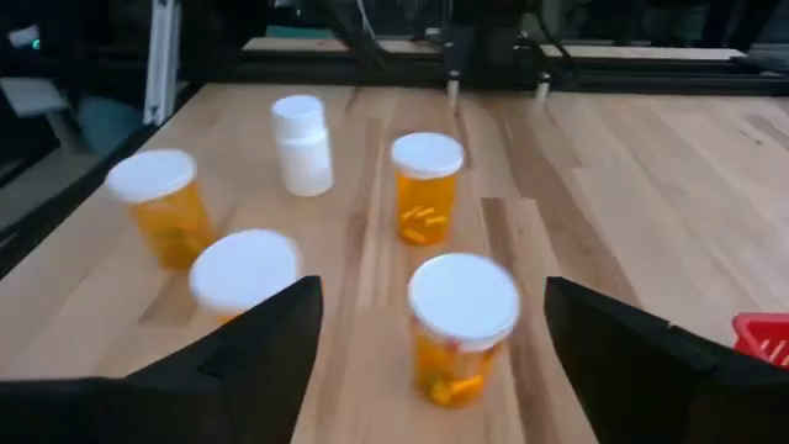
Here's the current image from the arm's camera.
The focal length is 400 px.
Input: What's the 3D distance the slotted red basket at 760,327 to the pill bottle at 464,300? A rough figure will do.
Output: About 5 inches
